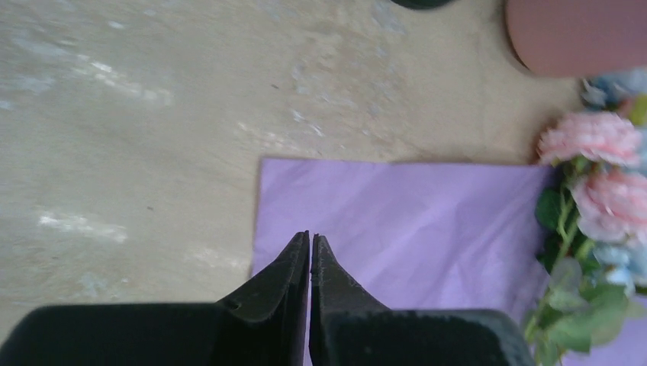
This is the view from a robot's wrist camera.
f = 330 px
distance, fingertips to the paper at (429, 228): 15.0 cm.
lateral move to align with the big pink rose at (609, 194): Right 23.5 cm.
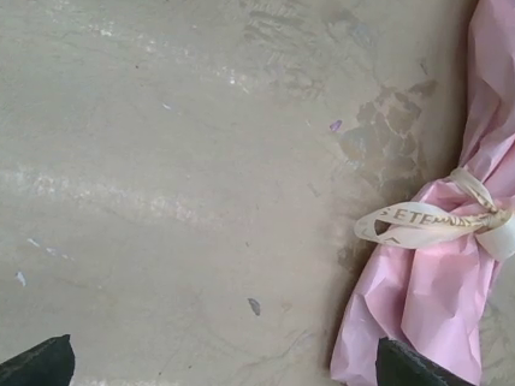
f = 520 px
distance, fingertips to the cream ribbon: 25.4 cm.
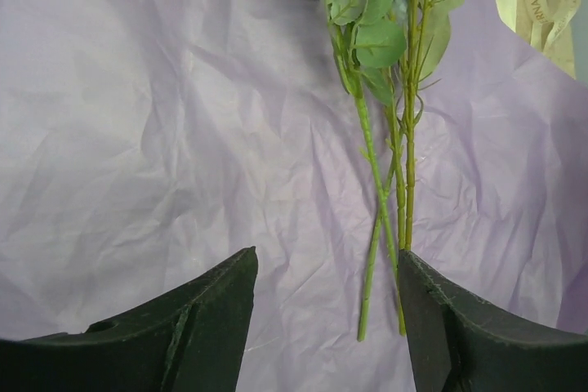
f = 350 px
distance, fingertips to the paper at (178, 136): 12.4 cm.
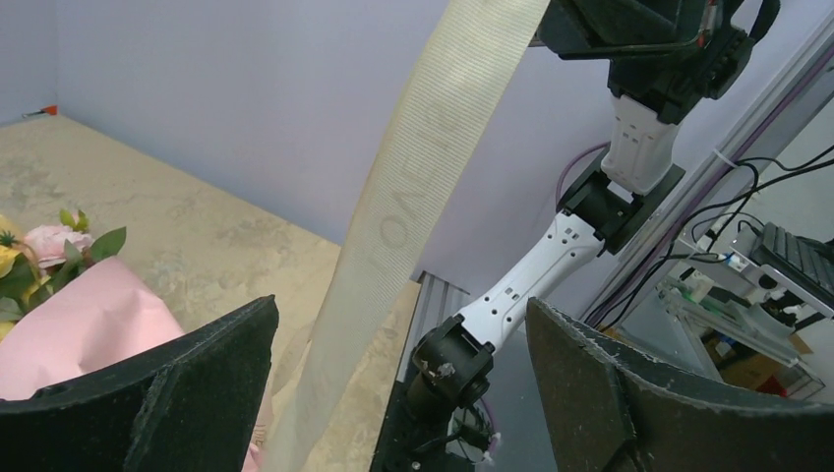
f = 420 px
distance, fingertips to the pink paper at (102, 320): 31.7 cm.
